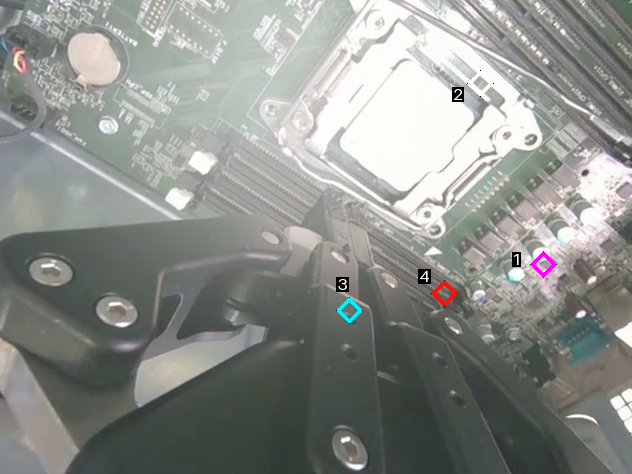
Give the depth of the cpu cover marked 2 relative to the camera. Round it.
about 0.18 meters

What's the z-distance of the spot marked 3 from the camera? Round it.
about 0.09 meters

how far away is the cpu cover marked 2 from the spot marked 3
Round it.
about 0.13 meters

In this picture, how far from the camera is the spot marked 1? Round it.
about 0.23 meters

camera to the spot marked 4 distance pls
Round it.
about 0.23 meters

